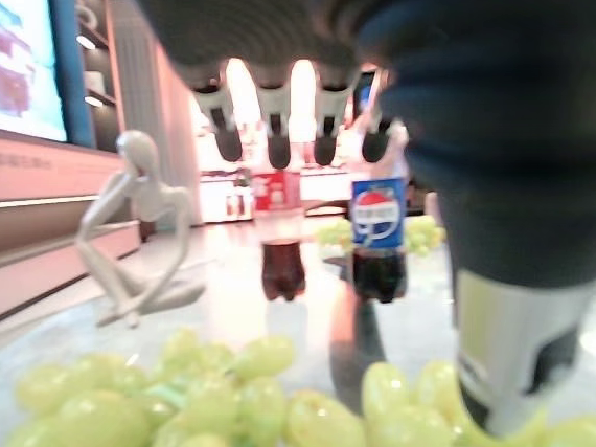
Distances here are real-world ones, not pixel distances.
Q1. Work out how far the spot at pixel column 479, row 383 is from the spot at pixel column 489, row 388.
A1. 0.002 m

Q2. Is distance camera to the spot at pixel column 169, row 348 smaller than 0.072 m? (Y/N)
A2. N

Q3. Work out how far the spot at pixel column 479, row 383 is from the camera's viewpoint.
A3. 0.065 m

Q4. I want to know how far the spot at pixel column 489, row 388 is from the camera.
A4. 0.063 m

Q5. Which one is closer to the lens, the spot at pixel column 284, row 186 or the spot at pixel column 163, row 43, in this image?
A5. the spot at pixel column 163, row 43

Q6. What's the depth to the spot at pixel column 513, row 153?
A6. 0.044 m

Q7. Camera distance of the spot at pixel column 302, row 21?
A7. 0.074 m

